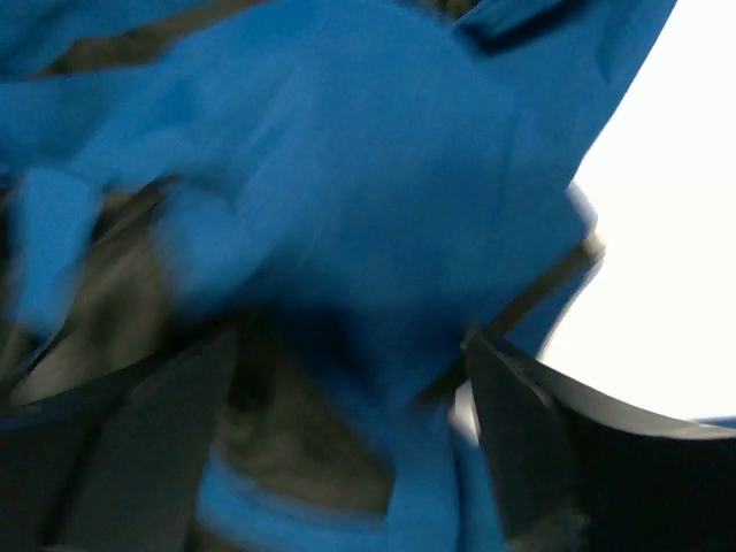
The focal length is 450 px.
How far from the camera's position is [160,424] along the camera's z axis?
0.322ft

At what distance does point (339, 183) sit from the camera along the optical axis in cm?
15.1

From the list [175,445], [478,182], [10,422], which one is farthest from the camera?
[478,182]

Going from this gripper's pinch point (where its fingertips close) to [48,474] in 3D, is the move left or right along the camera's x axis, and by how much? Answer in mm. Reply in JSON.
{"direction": "left", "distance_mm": 40}

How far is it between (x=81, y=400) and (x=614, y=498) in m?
0.09

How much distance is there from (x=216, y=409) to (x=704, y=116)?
24.3cm

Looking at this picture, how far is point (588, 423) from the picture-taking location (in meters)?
0.07

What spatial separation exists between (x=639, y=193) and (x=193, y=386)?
21.7cm

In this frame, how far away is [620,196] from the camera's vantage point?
22.0 centimetres

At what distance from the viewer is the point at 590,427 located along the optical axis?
0.07 meters

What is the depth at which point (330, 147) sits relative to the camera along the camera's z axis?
0.492 ft

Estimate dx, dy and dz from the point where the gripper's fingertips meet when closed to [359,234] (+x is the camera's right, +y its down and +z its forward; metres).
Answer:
(0.003, -0.034, 0.008)

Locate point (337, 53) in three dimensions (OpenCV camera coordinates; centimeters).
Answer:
(-1.0, -7.7, 15.0)

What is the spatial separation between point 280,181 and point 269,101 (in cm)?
2.8

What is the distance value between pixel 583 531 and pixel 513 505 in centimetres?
3.3

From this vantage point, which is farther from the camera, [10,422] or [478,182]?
[478,182]

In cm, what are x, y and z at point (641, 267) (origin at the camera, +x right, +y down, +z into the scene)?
(13.7, -0.8, 22.5)

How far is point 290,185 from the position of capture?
148 mm

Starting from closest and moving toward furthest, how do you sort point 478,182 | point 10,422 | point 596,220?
1. point 10,422
2. point 478,182
3. point 596,220

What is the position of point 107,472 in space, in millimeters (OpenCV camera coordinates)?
(-46, 33, 78)

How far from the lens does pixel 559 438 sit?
0.262 ft

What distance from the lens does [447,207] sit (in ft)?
0.54

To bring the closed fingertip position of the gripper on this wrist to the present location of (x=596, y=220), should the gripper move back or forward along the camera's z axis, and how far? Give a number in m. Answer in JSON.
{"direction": "forward", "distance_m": 0.075}

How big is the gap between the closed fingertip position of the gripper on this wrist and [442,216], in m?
0.05

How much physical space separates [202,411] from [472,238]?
109mm

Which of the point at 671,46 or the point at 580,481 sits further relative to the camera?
the point at 671,46

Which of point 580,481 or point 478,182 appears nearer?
point 580,481
